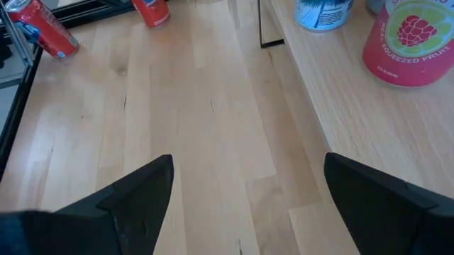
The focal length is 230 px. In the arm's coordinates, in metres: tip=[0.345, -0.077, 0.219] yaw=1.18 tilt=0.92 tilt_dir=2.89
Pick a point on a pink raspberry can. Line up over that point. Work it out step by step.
Pink raspberry can: pixel (408, 42)
Spot straight below the gripper: (265, 231)
Offset right in the image ≈ 0.114 m
Offset up in the image ≈ 0.094 m
Image right, in the arm's axes = (cos(yaw), sin(yaw)) = (cos(1.18), sin(1.18)) = (0.381, 0.925)
Image up, in the arm's axes = (-sin(yaw), cos(yaw)) = (-0.925, 0.381)
Move = offset right × image right + offset up × image up = 0.114 × (0.381, 0.925) + 0.094 × (-0.925, 0.381) = (-0.044, 0.141) m
Goal = tip + move = (0.345, -0.077) + (-0.044, 0.141) = (0.301, 0.064) m
Length of the move = √((-0.044)² + 0.141²) = 0.148 m
Lined up before the move (within 0.02 m)? 0.148 ≥ 0.02, so no
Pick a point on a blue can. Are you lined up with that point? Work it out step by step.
Blue can: pixel (323, 15)
Spot straight below the gripper: (265, 231)
Offset right in the image ≈ 0.076 m
Offset up in the image ≈ 0.171 m
Image right, in the arm's axes = (cos(yaw), sin(yaw)) = (cos(1.18), sin(1.18)) = (0.381, 0.925)
Image up, in the arm's axes = (-sin(yaw), cos(yaw)) = (-0.925, 0.381)
Move = offset right × image right + offset up × image up = 0.076 × (0.381, 0.925) + 0.171 × (-0.925, 0.381) = (-0.129, 0.135) m
Goal = tip + move = (0.345, -0.077) + (-0.129, 0.135) = (0.216, 0.058) m
Length of the move = √((-0.129)² + 0.135²) = 0.187 m
Lined up (within 0.02 m)? 0.187 ≥ 0.02, so no
